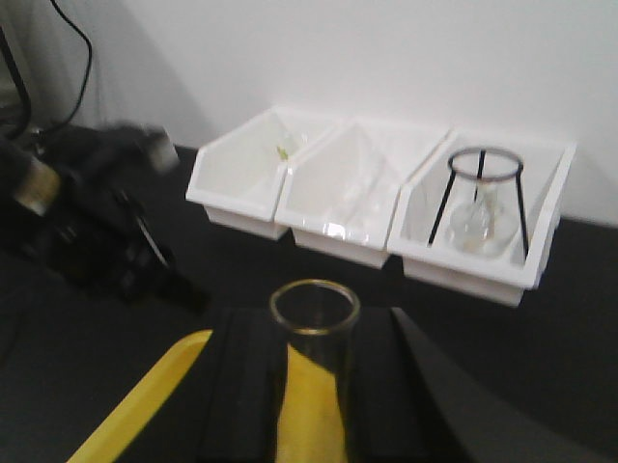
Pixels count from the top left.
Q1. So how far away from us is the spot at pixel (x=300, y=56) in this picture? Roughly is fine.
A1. The spot at pixel (x=300, y=56) sits about 75 centimetres away.

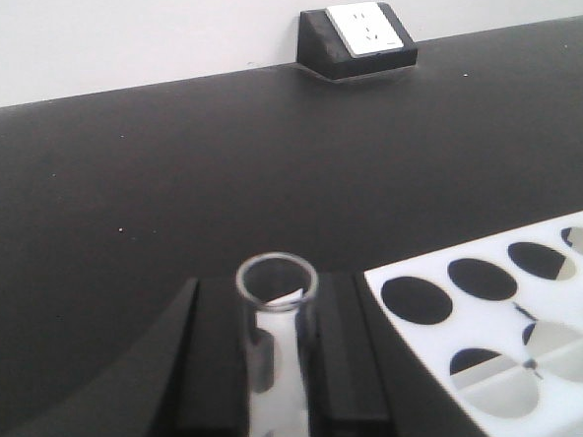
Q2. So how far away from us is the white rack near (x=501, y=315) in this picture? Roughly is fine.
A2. The white rack near (x=501, y=315) sits about 16 centimetres away.

